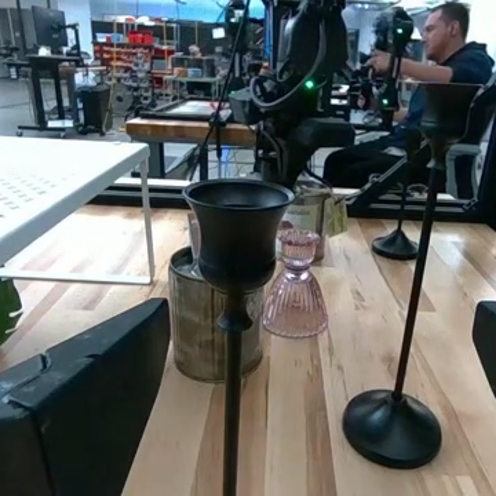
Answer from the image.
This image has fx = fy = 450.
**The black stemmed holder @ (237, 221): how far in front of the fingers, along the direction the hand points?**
21 millimetres

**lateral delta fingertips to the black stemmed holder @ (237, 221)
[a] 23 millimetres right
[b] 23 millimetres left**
b

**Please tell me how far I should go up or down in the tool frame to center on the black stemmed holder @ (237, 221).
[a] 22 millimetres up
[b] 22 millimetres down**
a

